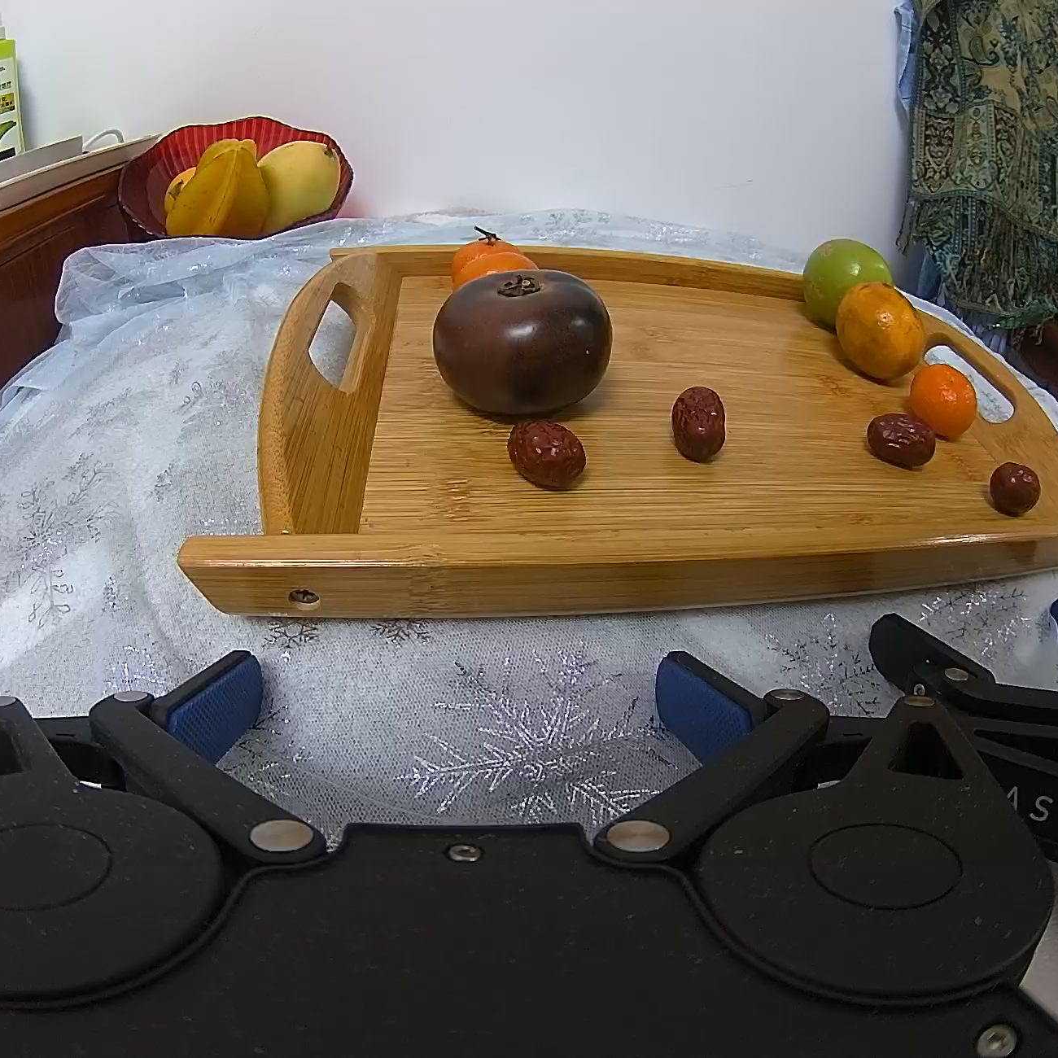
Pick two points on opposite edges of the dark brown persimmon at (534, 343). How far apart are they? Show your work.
Actual size ≈ 6.4 cm
Endpoints: (433, 347), (612, 340)
Size in pixels = √((612 - 433)² + (347 - 340)²) = 179 px
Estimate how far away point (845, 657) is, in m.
0.150
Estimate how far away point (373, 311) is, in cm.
27.1
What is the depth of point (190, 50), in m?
0.477
